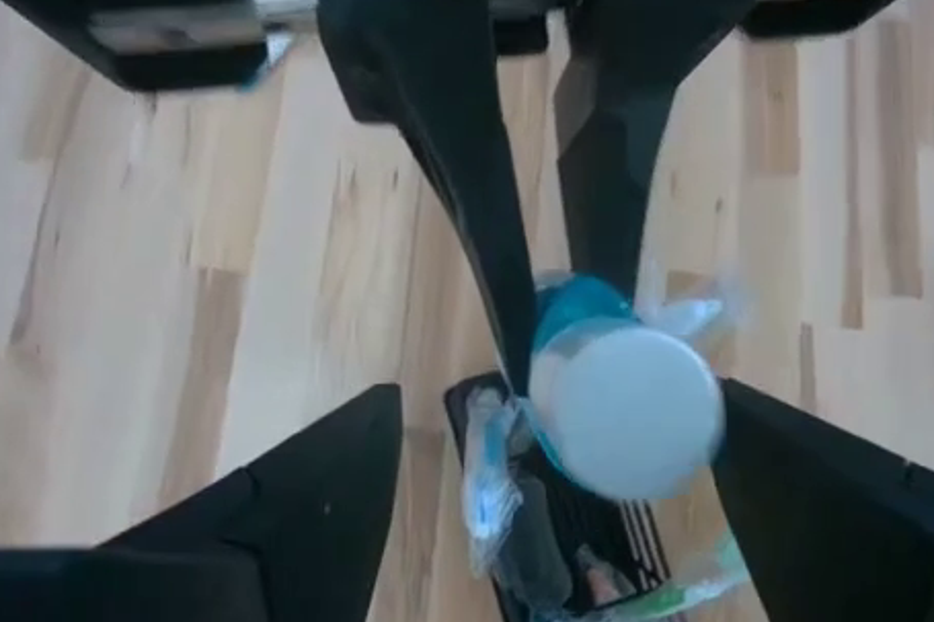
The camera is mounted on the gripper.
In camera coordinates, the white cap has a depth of 8.5 cm.
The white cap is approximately 2.2 cm in width.
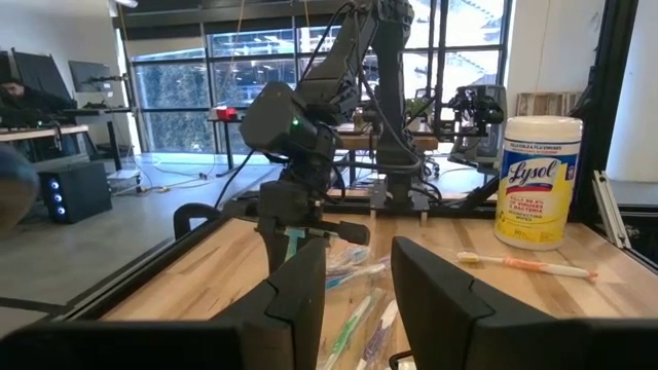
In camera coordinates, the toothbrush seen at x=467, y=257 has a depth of 51.3 cm.
